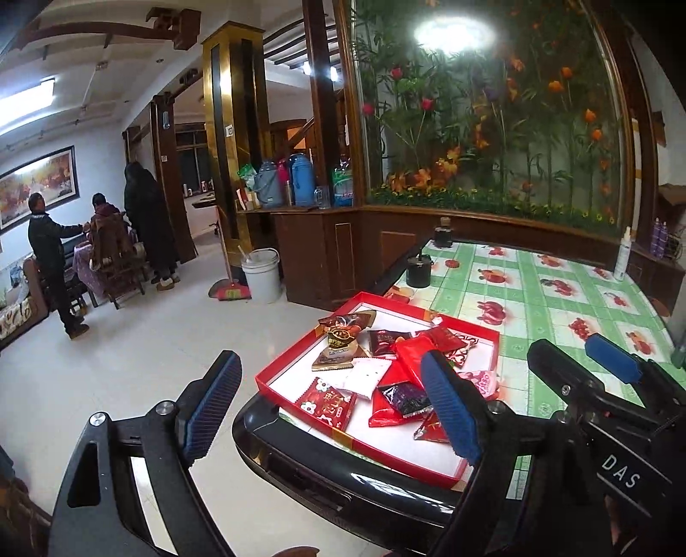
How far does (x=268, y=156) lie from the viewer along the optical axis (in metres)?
2.077

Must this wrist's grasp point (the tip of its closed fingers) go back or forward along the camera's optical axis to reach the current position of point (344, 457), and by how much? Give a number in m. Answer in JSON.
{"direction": "forward", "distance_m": 0.097}

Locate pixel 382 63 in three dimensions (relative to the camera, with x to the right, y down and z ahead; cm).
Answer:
(32.6, -135.8, 120.9)

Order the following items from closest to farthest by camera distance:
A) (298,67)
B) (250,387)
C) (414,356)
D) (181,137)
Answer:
(414,356)
(250,387)
(298,67)
(181,137)

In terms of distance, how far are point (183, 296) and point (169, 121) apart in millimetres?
2486

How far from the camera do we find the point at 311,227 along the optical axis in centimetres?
170.0

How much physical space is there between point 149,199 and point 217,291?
1.369 m

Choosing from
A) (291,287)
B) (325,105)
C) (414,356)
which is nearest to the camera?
(414,356)

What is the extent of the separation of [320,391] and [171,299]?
2534mm

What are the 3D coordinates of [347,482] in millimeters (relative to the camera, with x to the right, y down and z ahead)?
(17, 194, 202)

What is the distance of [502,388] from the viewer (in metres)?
0.282

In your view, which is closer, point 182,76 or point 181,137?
point 182,76

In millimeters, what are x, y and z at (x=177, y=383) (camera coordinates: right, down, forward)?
(-895, 597, 1281)

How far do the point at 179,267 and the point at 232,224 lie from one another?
1499mm

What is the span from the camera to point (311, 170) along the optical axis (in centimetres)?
169.8

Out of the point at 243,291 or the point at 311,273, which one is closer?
the point at 311,273

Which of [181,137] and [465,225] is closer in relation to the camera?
[465,225]

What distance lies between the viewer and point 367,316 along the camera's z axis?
37.8cm

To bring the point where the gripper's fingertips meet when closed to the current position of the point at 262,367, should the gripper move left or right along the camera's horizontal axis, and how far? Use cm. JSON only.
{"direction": "left", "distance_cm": 38.6}

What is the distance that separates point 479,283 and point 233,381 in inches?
23.62

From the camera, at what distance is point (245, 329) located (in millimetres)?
1768

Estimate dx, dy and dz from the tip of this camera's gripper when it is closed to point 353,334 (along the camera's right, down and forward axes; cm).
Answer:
(3.1, 3.7, 22.4)

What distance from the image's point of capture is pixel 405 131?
4.492 feet

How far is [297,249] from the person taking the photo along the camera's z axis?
1.835 meters

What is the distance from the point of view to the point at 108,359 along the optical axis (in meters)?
1.434

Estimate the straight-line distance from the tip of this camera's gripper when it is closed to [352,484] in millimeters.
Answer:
176

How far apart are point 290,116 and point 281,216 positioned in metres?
3.854
